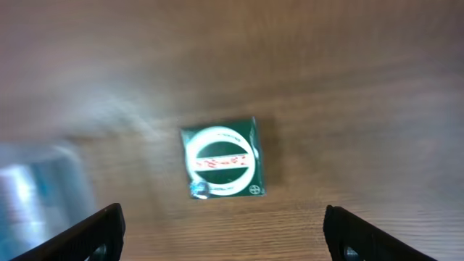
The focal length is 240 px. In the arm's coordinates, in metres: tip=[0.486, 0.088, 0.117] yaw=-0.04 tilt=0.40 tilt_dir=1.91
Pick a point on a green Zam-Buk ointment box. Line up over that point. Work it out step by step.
Green Zam-Buk ointment box: pixel (221, 144)
Spot straight below the gripper: (248, 166)
Offset right in the picture ≈ -0.023 m
Offset up in the picture ≈ 0.016 m
Picture right, in the arm's axes = (cos(yaw), sin(yaw)) = (cos(-0.04), sin(-0.04)) = (0.999, -0.040)
Picture up, in the arm's axes = (-sin(yaw), cos(yaw)) = (0.040, 0.999)
Move = offset right · picture right + offset up · picture up = -0.023 · (0.999, -0.040) + 0.016 · (0.040, 0.999) = (-0.022, 0.017) m
Goal = tip + move = (0.486, 0.088) + (-0.022, 0.017) = (0.464, 0.105) m
Length of the move = √((-0.022)² + 0.017²) = 0.028 m
Already lined up (within 0.02 m)? 0.028 ≥ 0.02, so no
